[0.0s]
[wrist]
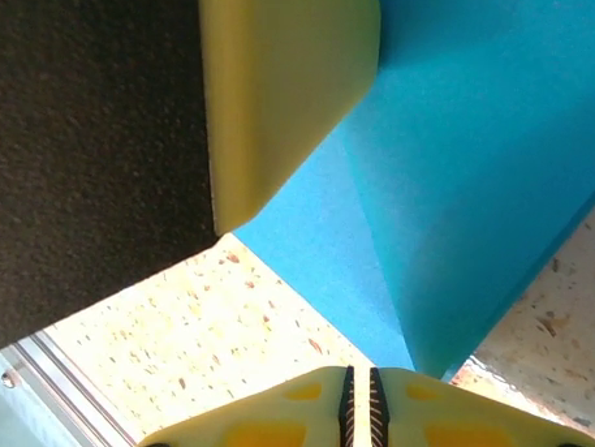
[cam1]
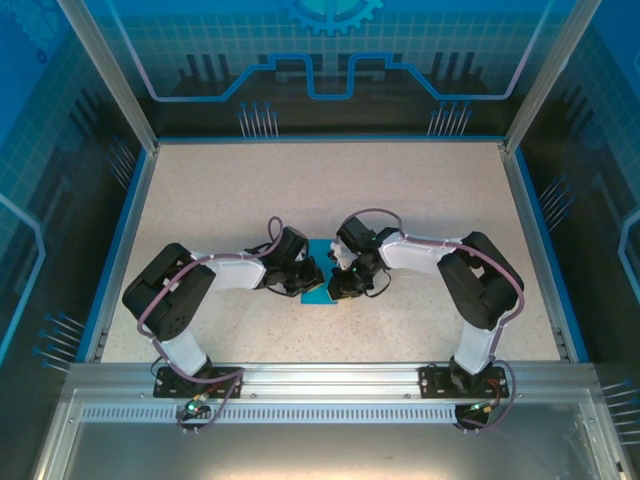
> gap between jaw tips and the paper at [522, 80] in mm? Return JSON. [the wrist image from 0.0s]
{"value_mm": 60}
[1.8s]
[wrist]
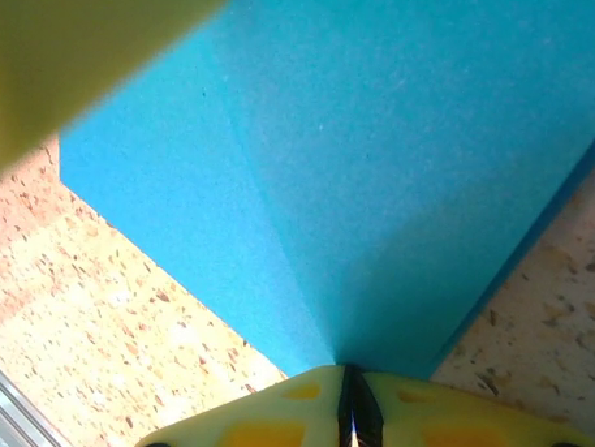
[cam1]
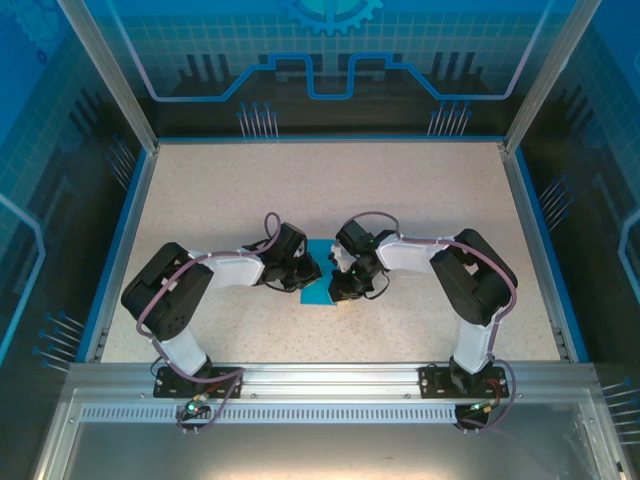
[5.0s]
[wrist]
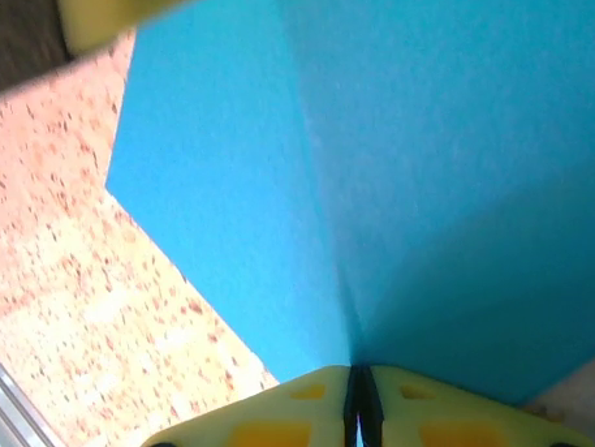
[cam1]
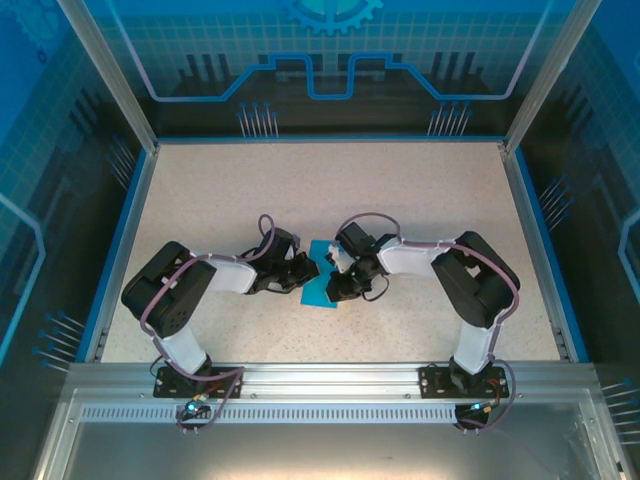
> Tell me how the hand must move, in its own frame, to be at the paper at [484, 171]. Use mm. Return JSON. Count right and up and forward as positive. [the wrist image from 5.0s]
{"right_mm": 16, "up_mm": 46, "forward_mm": -7}
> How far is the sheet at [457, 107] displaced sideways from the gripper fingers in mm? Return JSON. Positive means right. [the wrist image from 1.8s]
{"right_mm": 11}
